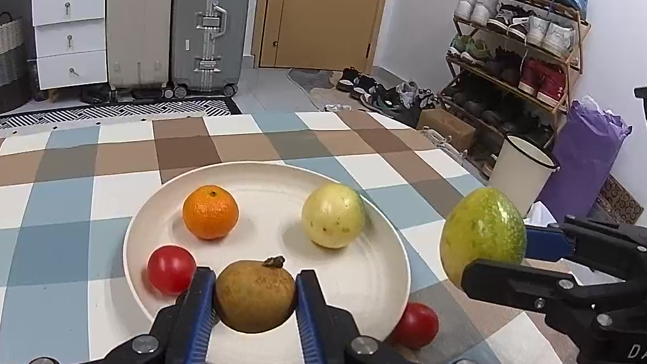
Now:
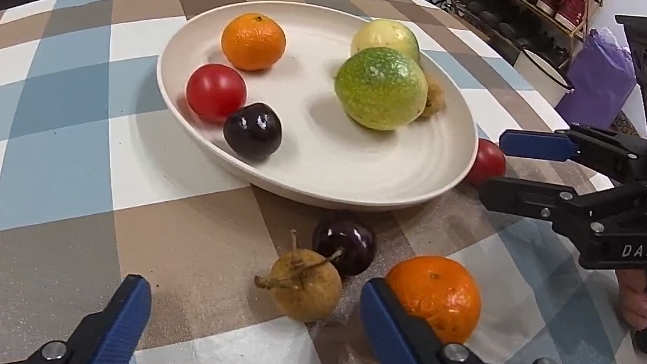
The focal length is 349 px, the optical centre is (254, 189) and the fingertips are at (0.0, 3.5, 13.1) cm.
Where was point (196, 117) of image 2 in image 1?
[155, 289]
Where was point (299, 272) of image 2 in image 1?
out of view
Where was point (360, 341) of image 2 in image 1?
out of view
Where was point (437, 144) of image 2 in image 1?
[374, 293]
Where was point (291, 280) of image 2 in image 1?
out of view
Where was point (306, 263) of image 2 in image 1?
out of view
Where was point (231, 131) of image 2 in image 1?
[181, 306]
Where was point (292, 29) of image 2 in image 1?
[252, 189]
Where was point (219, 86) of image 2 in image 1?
[173, 267]
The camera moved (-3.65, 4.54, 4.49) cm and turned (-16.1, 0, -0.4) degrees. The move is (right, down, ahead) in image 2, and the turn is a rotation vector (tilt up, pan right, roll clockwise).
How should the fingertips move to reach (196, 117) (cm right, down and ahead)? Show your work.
In image 1: (155, 289)
Lens distortion: too large to triangulate
Depth by eye: about 20.5 cm
Right of the camera = (x - centre x) * depth / focal length = (196 - 254) * 20.5 / 349 = -3.4 cm
Down from the camera = (y - centre y) * depth / focal length = (117 - 189) * 20.5 / 349 = -4.2 cm
From the fingertips = (right, down, depth) - fingertips = (-3.4, -4.2, 20.5) - (0.0, 3.5, 13.1) = (-3.4, -7.7, 7.4) cm
Between the fingers? no
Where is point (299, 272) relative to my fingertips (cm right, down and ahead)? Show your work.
In image 1: out of view, so can't triangulate
Depth by eye: about 13.4 cm
Right of the camera = (x - centre x) * depth / focal length = (299 - 254) * 13.4 / 349 = 1.7 cm
Down from the camera = (y - centre y) * depth / focal length = (272 - 189) * 13.4 / 349 = 3.2 cm
From the fingertips = (right, down, depth) - fingertips = (1.7, 3.2, 13.4) - (0.0, 3.5, 13.1) = (1.7, -0.3, 0.3) cm
Between the fingers? yes
